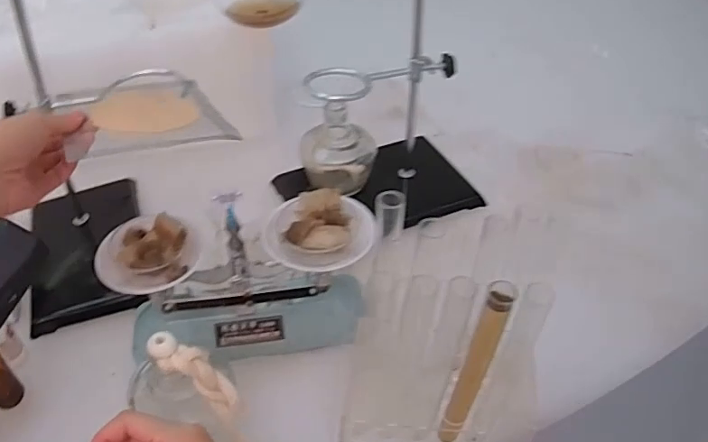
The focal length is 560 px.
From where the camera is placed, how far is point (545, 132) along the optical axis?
68.3cm

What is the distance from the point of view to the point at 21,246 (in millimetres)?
263

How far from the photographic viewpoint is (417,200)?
57.4 centimetres

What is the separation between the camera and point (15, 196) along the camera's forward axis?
0.294m

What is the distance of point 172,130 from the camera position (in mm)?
378
